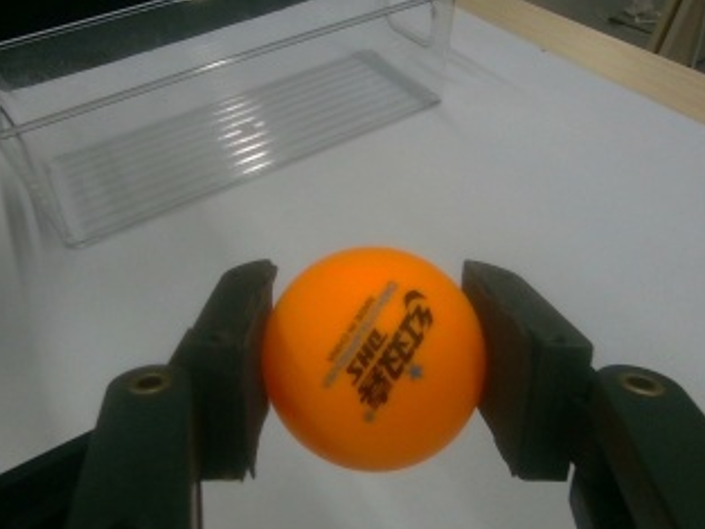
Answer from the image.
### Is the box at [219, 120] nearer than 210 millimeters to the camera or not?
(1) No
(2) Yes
1

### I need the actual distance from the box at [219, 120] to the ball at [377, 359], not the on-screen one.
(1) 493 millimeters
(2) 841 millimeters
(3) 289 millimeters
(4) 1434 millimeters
3

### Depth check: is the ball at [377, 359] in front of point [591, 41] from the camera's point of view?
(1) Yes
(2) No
1

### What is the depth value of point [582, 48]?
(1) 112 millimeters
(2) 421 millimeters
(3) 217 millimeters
2

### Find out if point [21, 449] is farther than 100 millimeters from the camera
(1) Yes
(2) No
1

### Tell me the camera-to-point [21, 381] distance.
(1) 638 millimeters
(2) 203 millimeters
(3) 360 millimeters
2

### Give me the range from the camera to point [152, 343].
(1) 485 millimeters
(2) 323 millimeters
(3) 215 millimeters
3

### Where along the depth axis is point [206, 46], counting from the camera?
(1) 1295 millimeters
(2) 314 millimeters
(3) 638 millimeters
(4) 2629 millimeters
2

